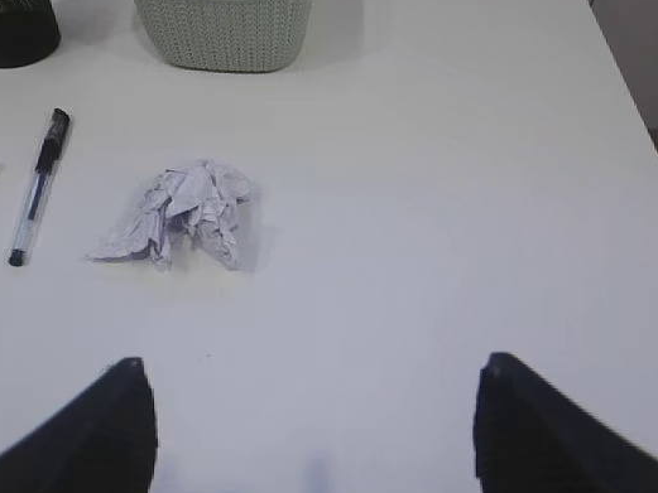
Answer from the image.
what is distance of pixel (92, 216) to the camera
431 millimetres

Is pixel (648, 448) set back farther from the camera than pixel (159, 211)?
no

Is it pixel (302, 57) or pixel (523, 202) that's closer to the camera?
pixel (523, 202)

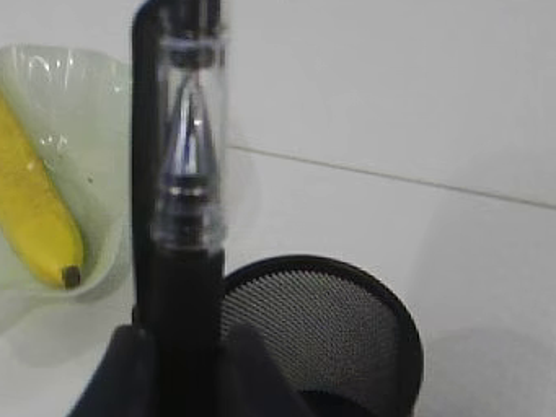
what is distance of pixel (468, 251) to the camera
435 millimetres

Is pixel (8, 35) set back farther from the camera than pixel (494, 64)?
yes

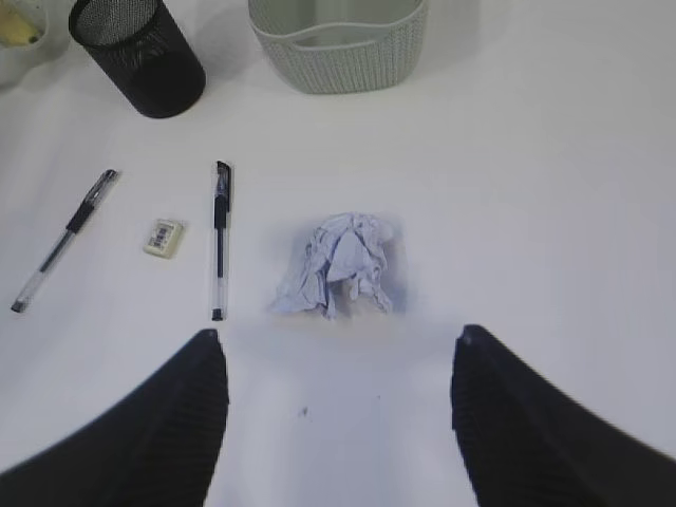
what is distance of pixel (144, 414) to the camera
81 millimetres

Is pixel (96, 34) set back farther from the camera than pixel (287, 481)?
yes

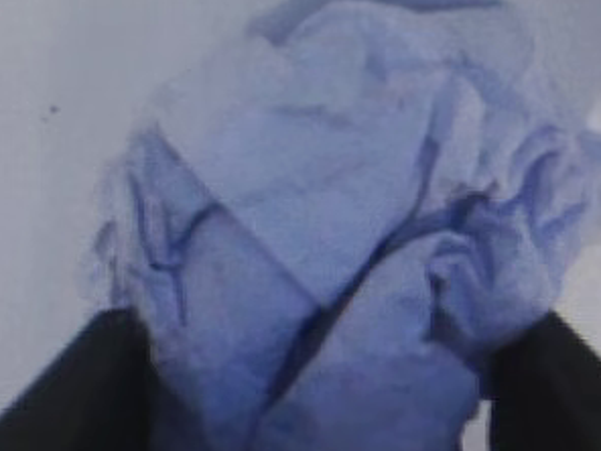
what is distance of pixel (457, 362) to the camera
108 millimetres

